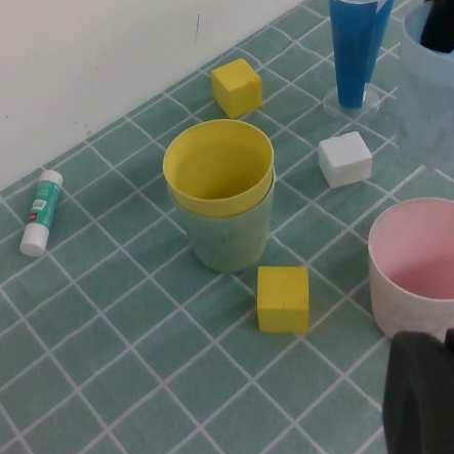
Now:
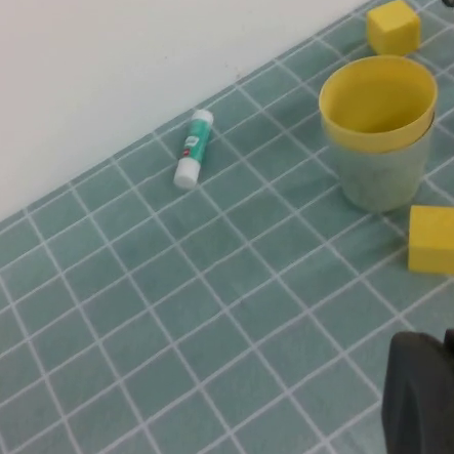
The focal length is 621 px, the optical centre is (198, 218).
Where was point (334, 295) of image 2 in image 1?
[189, 364]
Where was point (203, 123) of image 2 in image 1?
[51, 185]
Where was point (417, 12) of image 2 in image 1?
[259, 71]
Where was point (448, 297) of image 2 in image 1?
[298, 357]
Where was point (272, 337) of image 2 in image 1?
[126, 416]
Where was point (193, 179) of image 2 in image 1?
[40, 247]
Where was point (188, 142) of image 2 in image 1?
[35, 206]
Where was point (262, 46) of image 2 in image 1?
[111, 103]
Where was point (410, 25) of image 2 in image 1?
[252, 83]
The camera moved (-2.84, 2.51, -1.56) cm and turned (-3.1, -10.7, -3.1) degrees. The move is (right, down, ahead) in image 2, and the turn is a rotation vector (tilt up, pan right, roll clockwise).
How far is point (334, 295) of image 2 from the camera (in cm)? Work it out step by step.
In image 1: (189, 364)
Lens distortion: small
Without the rotation = (189, 364) rotated by (3.1, 10.7, 3.1) degrees = (298, 333)
Disparity in y = 333 - 295 = 38 px
Pixels from centre = 333 - 218 = 115 px
Depth = (focal length * move down - pixels from centre * move ahead) / disparity = (621 * 2.51 - 115 * (-1.56)) / 38 = (1558.71 - (-179.4)) / 38 = 1738.11 / 38 = 45.7 cm
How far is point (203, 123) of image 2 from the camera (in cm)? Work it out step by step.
In image 1: (51, 185)
Lens distortion: small
Without the rotation = (51, 185) rotated by (3.1, 10.7, 3.1) degrees = (172, 148)
Disparity in x = 172 - 203 = -31 px
Pixels from centre = 172 - 198 = -26 px
Depth = (focal length * move right - pixels from centre * move ahead) / disparity = (621 * (-2.84) - (-26) * (-1.56)) / (-31) = (-1763.64 - 40.56) / (-31) = -1804.2 / (-31) = 58.2 cm
